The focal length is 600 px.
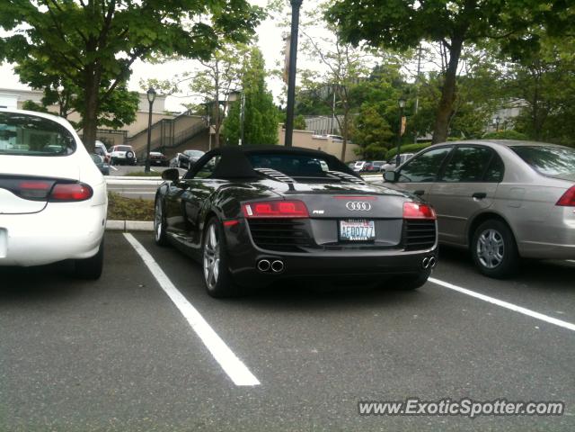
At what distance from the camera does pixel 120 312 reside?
4.57 metres

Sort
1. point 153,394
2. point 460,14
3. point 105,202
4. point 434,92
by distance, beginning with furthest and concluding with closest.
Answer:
1. point 434,92
2. point 460,14
3. point 105,202
4. point 153,394

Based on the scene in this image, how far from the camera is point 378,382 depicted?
3309 millimetres

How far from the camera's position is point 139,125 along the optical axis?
62406mm

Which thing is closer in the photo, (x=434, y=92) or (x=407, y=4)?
(x=407, y=4)

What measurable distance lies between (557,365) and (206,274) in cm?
286

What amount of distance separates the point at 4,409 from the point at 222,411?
1.01 m

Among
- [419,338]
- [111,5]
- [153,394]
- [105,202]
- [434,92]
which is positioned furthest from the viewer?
[434,92]

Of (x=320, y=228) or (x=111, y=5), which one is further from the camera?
(x=111, y=5)

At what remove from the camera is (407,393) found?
124 inches

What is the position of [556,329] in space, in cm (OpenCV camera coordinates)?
(201, 85, 450)

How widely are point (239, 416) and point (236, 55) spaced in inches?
1405

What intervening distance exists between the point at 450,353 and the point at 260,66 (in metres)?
35.4

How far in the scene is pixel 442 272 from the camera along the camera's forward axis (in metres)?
6.73

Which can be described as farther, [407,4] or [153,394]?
[407,4]

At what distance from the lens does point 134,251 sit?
725 cm

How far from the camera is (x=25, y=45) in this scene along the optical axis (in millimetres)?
9023

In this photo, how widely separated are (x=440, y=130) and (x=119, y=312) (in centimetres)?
905

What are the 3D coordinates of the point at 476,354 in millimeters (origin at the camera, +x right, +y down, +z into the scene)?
(1209, 881, 3854)

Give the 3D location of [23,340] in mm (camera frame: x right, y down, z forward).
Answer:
(-1671, 789, 3822)

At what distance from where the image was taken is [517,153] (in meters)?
6.47

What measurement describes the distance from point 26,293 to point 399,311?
10.1 ft

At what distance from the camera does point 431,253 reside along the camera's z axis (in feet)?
16.4
